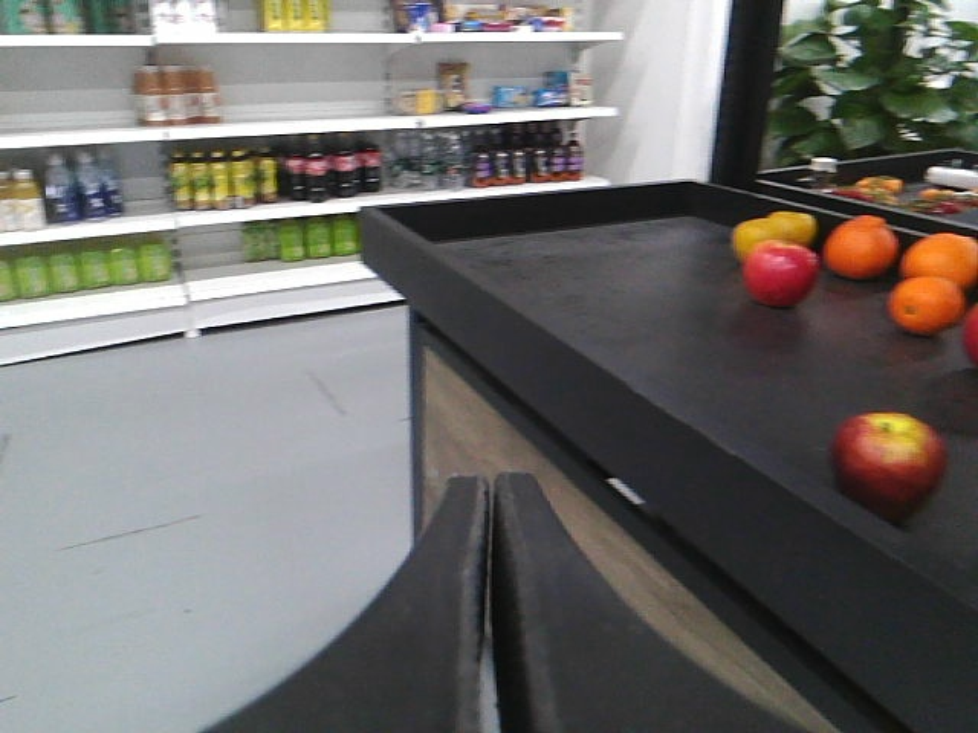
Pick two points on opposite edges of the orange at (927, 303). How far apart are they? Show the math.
True size ≈ 6.6 cm
Endpoints: (927, 277), (927, 335)
Size in pixels = 335 - 277 = 58 px
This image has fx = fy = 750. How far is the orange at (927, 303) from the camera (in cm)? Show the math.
Depth = focal length · true size / size in pixels = 750 · 6.6 / 58 = 85.3 cm
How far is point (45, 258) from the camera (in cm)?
267.1
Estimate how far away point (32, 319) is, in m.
2.545
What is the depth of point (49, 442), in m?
2.077
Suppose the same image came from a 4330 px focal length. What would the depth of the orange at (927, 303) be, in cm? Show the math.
Depth = focal length · true size / size in pixels = 4330 · 6.6 / 58 = 492.7 cm
